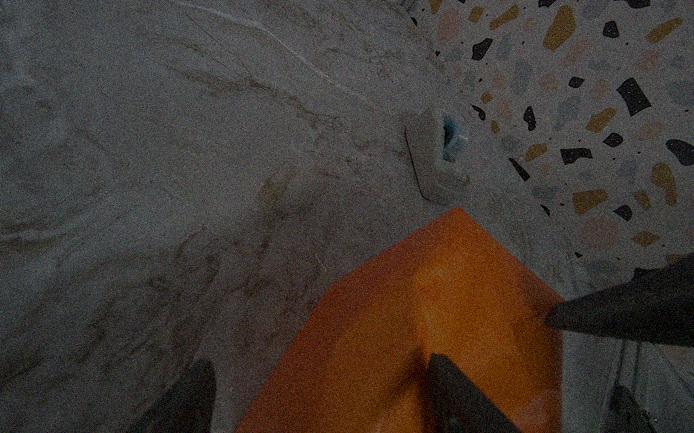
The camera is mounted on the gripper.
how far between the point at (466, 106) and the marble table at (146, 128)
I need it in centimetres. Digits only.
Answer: 55.2
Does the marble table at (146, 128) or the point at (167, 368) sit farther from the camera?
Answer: marble table at (146, 128)
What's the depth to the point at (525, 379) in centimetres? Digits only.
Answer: 10.9
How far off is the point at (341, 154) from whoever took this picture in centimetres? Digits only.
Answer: 31.4
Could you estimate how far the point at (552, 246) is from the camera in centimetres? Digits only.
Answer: 49.9
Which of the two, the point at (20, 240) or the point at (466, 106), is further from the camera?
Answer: point at (466, 106)
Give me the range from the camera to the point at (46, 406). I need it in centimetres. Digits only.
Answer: 12.3
